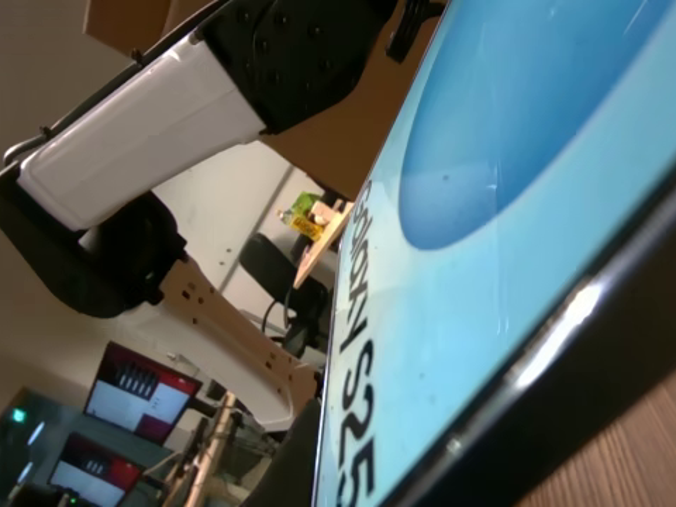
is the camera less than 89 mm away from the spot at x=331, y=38 no
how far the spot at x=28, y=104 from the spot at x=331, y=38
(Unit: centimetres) About 320.2 cm, straight-line.
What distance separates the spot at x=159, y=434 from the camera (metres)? About 1.830 m from the camera.
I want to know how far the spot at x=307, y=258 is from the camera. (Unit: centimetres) It's about 255.6 cm away.
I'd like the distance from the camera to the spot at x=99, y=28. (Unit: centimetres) It's about 85.5 cm away.
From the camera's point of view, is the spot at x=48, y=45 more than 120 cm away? yes
